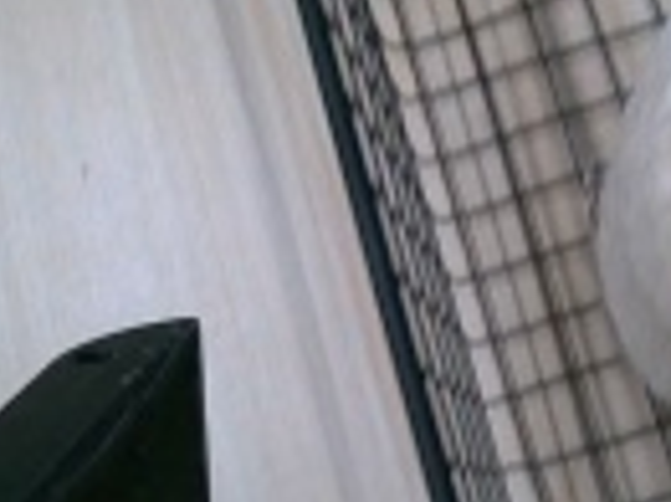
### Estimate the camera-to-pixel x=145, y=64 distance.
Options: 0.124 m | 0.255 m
0.255 m

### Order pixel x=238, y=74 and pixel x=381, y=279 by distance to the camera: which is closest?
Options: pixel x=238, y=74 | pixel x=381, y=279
pixel x=381, y=279

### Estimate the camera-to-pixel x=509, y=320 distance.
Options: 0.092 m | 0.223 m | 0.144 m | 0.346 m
0.223 m

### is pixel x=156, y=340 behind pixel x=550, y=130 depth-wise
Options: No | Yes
No

